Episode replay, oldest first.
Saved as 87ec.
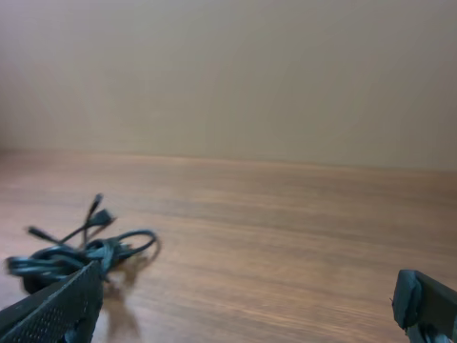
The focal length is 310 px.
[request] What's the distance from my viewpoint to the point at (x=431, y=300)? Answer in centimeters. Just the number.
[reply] 7.5
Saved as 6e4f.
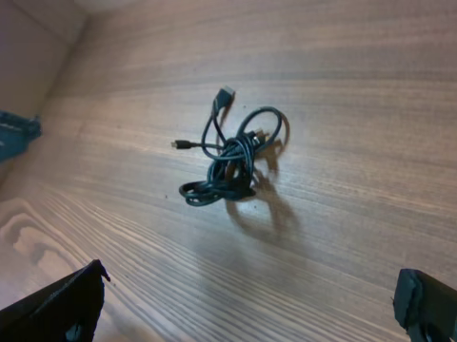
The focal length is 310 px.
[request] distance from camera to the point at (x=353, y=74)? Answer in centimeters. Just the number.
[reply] 38.8
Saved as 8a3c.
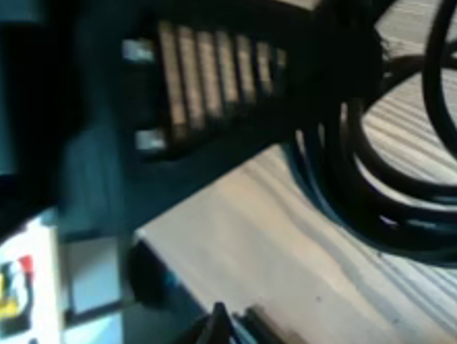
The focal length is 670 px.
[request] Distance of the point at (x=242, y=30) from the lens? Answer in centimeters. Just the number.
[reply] 16.5
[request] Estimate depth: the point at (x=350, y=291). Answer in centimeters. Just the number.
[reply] 44.5
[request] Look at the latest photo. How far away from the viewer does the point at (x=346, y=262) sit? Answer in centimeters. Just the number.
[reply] 44.1
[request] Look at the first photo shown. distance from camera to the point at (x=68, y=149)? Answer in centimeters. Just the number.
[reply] 85.8
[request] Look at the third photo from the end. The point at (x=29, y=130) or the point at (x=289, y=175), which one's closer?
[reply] point at (x=289, y=175)
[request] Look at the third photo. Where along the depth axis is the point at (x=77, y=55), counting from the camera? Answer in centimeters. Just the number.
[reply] 15.5
